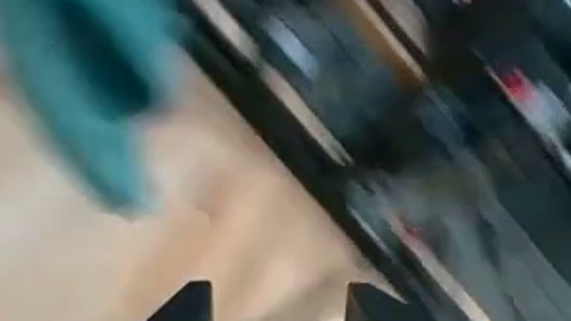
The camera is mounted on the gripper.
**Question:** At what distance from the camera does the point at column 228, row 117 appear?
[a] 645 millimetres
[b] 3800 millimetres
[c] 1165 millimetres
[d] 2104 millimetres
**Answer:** a

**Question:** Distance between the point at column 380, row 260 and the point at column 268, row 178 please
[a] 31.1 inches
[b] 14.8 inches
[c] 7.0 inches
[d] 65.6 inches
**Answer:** c

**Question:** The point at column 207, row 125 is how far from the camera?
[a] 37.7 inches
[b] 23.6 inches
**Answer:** b

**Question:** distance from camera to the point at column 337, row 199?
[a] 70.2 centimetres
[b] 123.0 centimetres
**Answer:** a

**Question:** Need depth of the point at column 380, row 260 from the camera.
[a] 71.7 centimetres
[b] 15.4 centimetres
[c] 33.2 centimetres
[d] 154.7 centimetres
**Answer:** a

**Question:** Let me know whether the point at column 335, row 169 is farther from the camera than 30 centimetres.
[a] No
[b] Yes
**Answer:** b

